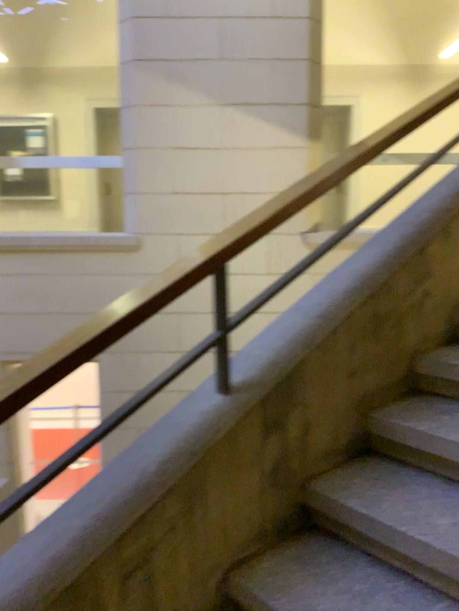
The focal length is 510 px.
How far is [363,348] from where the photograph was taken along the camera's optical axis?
70.3 inches

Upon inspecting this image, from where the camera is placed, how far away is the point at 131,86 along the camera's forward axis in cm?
483

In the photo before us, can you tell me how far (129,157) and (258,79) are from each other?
143 cm

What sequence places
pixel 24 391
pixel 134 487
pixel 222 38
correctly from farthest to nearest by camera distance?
pixel 222 38 > pixel 134 487 > pixel 24 391

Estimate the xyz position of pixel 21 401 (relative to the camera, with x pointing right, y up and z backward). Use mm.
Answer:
(-443, -219, -1099)

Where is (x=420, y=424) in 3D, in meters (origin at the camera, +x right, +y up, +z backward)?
(0.64, -0.42, -1.71)

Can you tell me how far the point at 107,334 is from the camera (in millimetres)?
1227

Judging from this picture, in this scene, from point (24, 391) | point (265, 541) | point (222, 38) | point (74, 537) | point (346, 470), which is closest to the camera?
point (24, 391)

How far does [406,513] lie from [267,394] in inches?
20.0

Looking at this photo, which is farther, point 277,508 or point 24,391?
point 277,508

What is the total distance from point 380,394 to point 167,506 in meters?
0.93

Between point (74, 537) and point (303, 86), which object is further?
point (303, 86)

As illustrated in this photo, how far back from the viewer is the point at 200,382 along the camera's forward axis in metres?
1.67

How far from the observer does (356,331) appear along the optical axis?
1753mm

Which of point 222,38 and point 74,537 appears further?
point 222,38

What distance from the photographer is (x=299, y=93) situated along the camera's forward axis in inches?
190

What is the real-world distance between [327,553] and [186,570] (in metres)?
0.43

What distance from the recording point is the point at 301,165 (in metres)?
4.95

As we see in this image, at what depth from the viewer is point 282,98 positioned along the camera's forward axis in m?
4.83

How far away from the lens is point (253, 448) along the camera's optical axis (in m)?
1.48

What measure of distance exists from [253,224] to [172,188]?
3653 millimetres

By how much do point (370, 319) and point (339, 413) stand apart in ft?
1.13

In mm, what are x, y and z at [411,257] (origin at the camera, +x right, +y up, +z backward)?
(695, 156, -1952)
